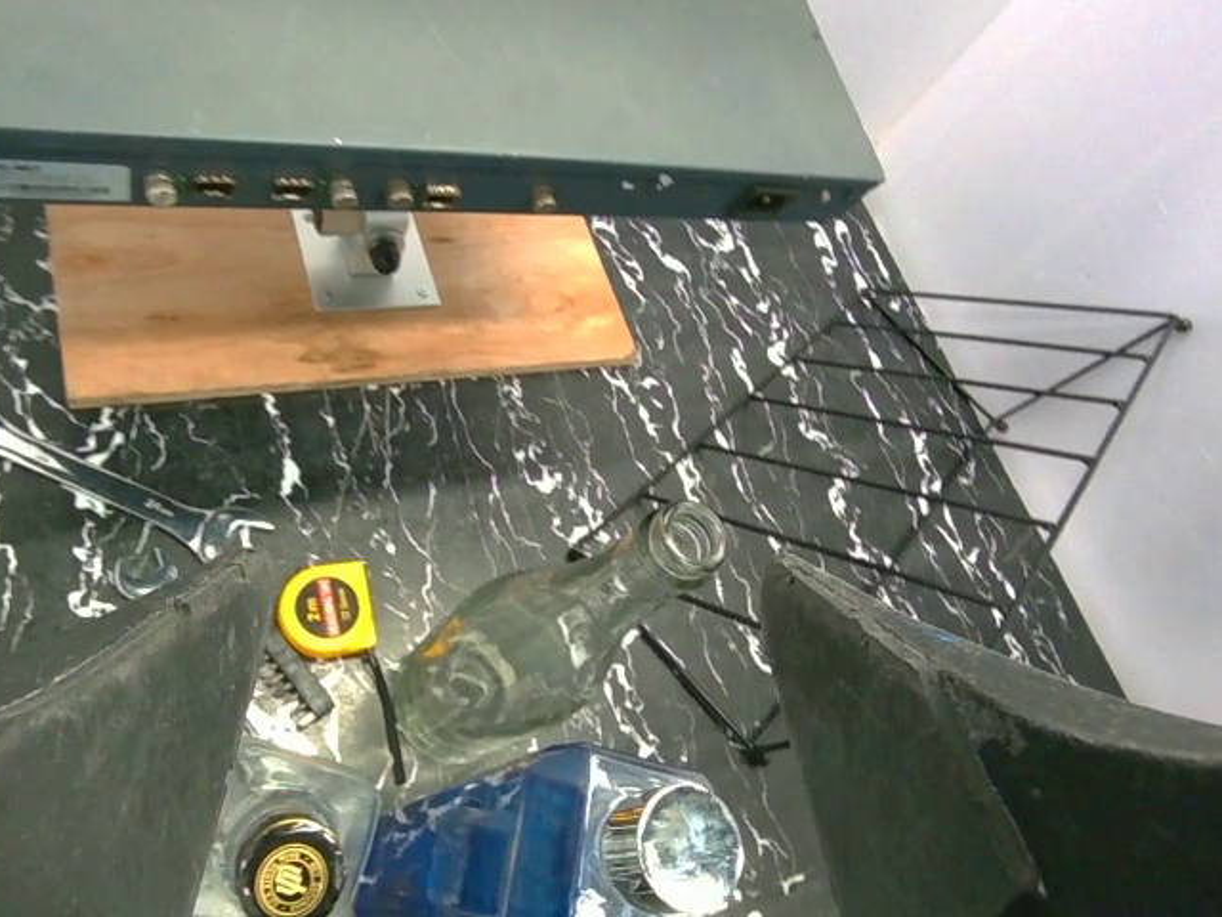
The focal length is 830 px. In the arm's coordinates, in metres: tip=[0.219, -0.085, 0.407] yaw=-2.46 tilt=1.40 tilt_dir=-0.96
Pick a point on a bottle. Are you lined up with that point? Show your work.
Bottle: pixel (508, 663)
Spot straight below the gripper: (260, 806)
Error right in the picture: about 0.087 m
Error up in the picture: about 0.049 m
Picture right, in the arm's axes = (cos(yaw), sin(yaw)) = (cos(-2.46), sin(-2.46)) = (-0.777, -0.630)
Picture up, in the arm's axes = (-sin(yaw), cos(yaw)) = (0.630, -0.777)
Move = error right * picture right + error up * picture up = 0.087 * (-0.777, -0.630) + 0.049 * (0.630, -0.777) = (-0.037, -0.093) m
Target = tip + move = (0.219, -0.085) + (-0.037, -0.093) = (0.182, -0.178) m
Length of the move = sqrt((-0.037)^2 + (-0.093)^2) = 0.100 m
Lined up (within 0.02 m)? 0.100 >= 0.02, so no
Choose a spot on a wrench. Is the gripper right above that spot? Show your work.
Wrench: pixel (205, 530)
Spot straight below the gripper: (260, 806)
Error right in the picture: about -0.059 m
Error up in the picture: about 0.161 m
Picture right, in the arm's axes = (cos(yaw), sin(yaw)) = (cos(-2.46), sin(-2.46)) = (-0.777, -0.630)
Picture up, in the arm's axes = (-sin(yaw), cos(yaw)) = (0.630, -0.777)
Move = error right * picture right + error up * picture up = -0.059 * (-0.777, -0.630) + 0.161 * (0.630, -0.777) = (0.147, -0.088) m
Target = tip + move = (0.219, -0.085) + (0.147, -0.088) = (0.366, -0.173) m
Length of the move = sqrt(0.147^2 + (-0.088)^2) = 0.171 m
Lined up (within 0.02 m)? 0.171 >= 0.02, so no
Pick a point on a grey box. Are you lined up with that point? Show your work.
Grey box: pixel (650, 106)
Spot straight below the gripper: (260, 806)
Error right in the picture: about 0.100 m
Error up in the picture: about 0.278 m
Picture right, in the arm's axes = (cos(yaw), sin(yaw)) = (cos(-2.46), sin(-2.46)) = (-0.777, -0.630)
Picture up, in the arm's axes = (-sin(yaw), cos(yaw)) = (0.630, -0.777)
Move = error right * picture right + error up * picture up = 0.100 * (-0.777, -0.630) + 0.278 * (0.630, -0.777) = (0.097, -0.279) m
Target = tip + move = (0.219, -0.085) + (0.097, -0.279) = (0.316, -0.364) m
Length of the move = sqrt(0.097^2 + (-0.279)^2) = 0.295 m
Lined up (within 0.02 m)? 0.295 >= 0.02, so no
